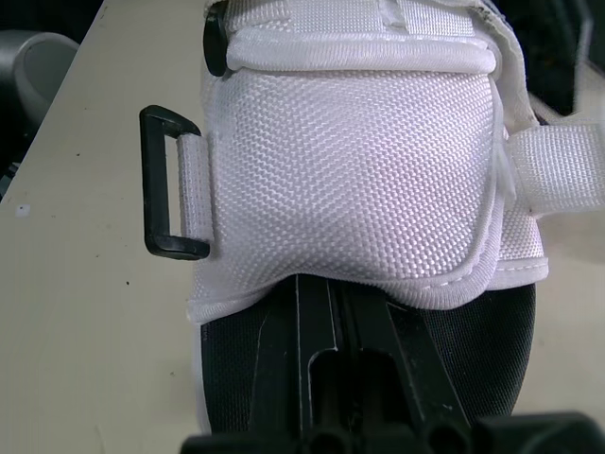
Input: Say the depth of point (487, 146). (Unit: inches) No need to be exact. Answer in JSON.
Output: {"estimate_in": 4}
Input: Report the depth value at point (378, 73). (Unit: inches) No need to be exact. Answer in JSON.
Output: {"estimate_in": 3}
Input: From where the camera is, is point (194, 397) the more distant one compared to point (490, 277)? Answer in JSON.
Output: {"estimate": true}
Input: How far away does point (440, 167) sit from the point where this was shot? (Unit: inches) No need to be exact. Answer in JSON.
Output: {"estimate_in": 3}
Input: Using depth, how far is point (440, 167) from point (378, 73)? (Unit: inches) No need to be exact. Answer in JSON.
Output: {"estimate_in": 1}
